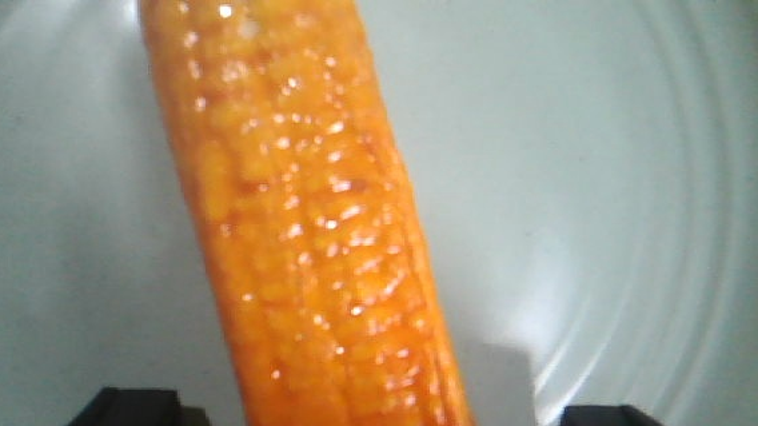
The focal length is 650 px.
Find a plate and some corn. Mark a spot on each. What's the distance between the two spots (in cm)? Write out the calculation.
Plate: pixel (603, 150), depth: about 14.1 cm
Corn: pixel (298, 190), depth: about 9.5 cm
Difference across the image: about 6.2 cm
Depth difference = 14.1 - 9.5 = 4.6 cm
Straight-line distance = sqrt(difference across the image^2 + depth difference^2) = sqrt(6.2^2 + 4.6^2) = 7.7 cm
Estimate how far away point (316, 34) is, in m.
0.096
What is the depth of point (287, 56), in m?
0.095
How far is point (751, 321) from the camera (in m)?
0.135
